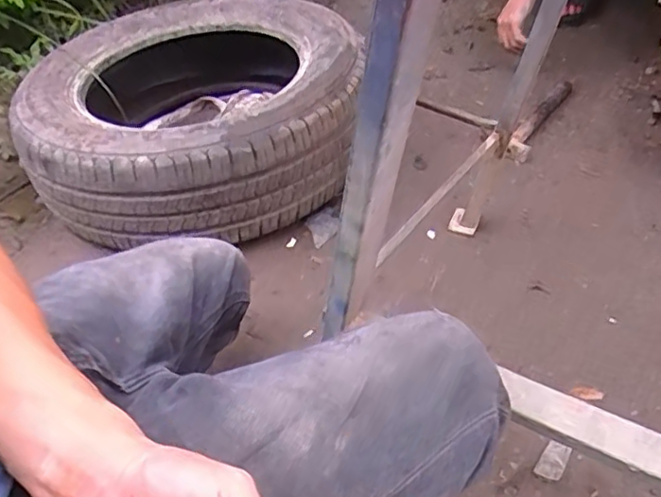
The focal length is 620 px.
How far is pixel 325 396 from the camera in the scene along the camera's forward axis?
42.8cm

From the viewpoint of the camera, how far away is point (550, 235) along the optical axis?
1018 mm

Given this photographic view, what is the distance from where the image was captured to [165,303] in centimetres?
60.5

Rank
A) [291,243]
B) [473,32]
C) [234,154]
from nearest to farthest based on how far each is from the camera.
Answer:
[234,154] → [291,243] → [473,32]

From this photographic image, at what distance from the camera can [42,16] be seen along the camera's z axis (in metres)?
1.32

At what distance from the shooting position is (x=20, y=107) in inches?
40.03

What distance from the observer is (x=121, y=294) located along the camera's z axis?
602mm

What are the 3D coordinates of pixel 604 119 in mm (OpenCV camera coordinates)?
(561, -263, 1270)

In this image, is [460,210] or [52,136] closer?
[52,136]

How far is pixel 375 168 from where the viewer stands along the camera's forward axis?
1.569ft

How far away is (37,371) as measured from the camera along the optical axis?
0.35 meters

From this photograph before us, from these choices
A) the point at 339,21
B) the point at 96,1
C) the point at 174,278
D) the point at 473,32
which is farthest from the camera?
the point at 473,32

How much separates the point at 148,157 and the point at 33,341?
577 millimetres

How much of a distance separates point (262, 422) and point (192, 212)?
0.58m

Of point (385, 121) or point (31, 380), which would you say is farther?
point (385, 121)

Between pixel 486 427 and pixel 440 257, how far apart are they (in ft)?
1.79

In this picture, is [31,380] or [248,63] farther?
[248,63]

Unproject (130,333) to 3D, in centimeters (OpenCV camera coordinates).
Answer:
(-18.2, 7.7, 56.7)

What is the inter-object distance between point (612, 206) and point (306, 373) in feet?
2.63

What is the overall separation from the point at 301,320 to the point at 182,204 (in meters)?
0.25

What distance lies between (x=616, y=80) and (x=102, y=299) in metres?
1.21

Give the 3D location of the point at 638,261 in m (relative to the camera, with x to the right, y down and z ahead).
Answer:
(0.483, 0.021, 0.973)

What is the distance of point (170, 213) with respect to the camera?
37.22 inches
